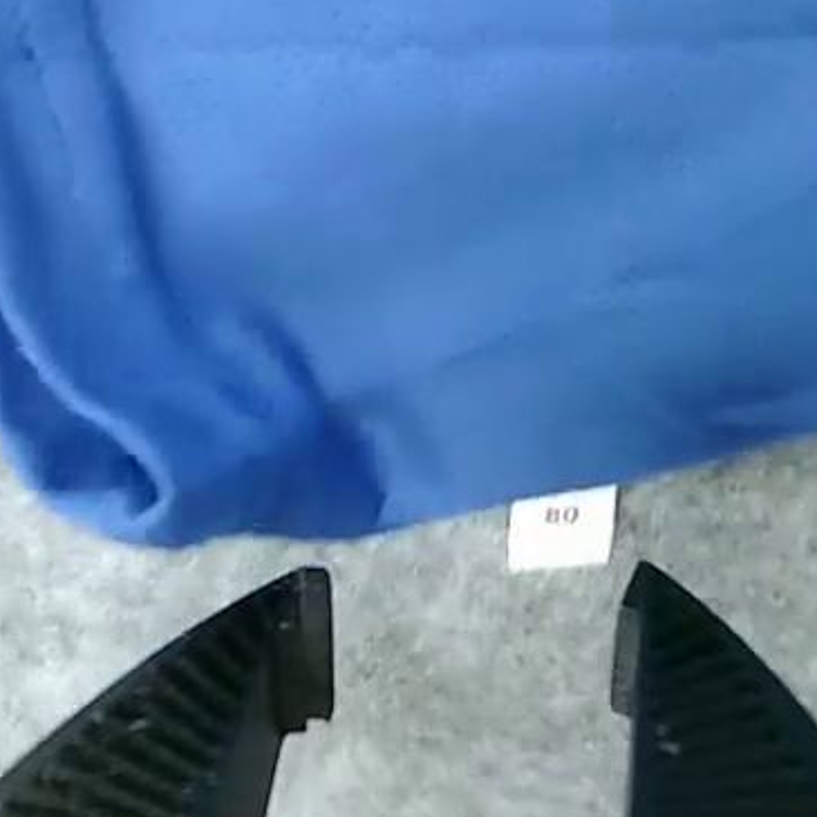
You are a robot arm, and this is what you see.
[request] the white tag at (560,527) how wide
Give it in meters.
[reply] 0.015 meters.
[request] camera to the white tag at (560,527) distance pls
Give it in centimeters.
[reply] 14.8 centimeters.
